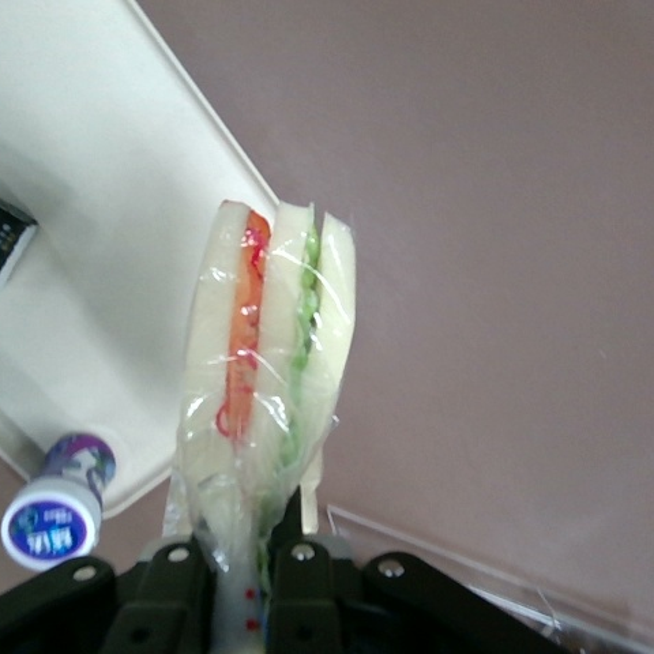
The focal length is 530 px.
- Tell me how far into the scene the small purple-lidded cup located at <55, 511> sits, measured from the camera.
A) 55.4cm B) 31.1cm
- B
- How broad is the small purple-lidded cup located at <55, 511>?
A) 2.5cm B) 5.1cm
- B
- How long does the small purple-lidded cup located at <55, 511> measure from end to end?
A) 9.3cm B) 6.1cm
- A
